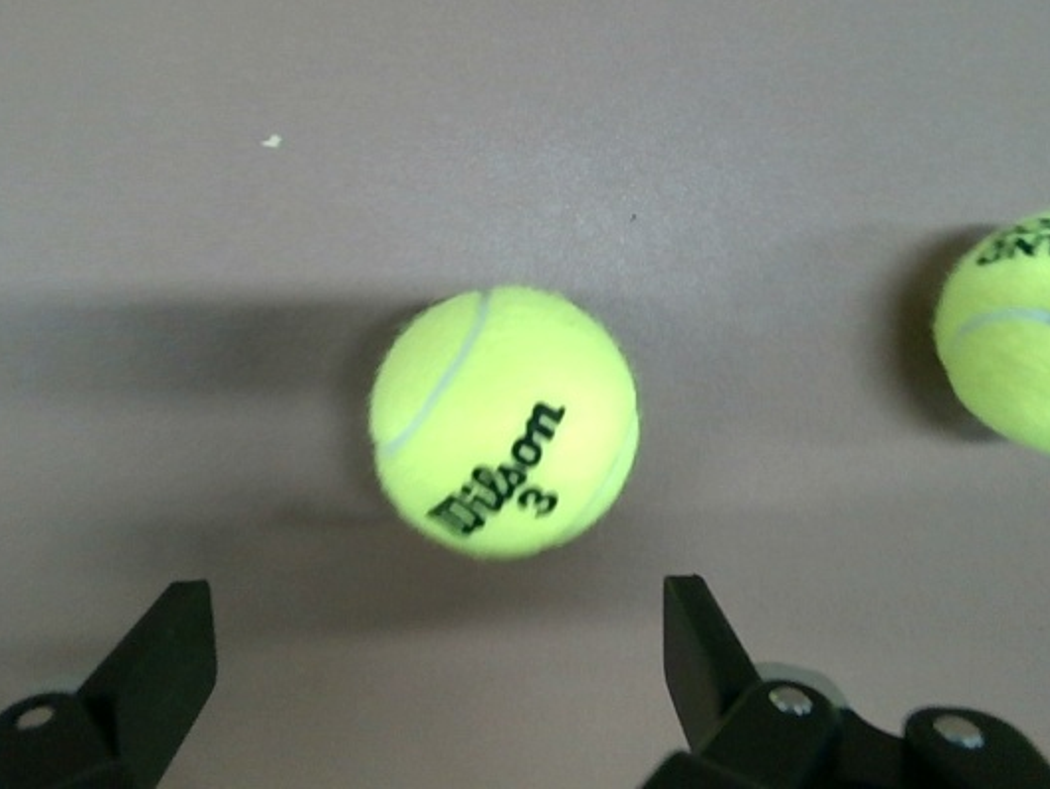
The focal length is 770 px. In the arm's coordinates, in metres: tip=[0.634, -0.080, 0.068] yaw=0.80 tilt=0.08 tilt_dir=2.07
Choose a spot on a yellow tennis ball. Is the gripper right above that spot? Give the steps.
Yellow tennis ball: at (506, 423)
Where the gripper would land: (446, 507)
Gap right in the picture ≈ 0.015 m
Gap up in the picture ≈ 0.036 m
Picture right, in the arm's axes = (cos(yaw), sin(yaw)) = (cos(0.80), sin(0.80)) = (0.697, 0.717)
Picture up, in the arm's axes = (-sin(yaw), cos(yaw)) = (-0.717, 0.697)
Move = gap right × picture right + gap up × picture up = 0.015 × (0.697, 0.717) + 0.036 × (-0.717, 0.697) = (-0.015, 0.036) m
Target = tip + move = (0.634, -0.080) + (-0.015, 0.036) = (0.619, -0.044) m
Length of the move = √((-0.015)² + 0.036²) = 0.039 m
Lined up (within 0.02 m)? 0.039 ≥ 0.02, so no
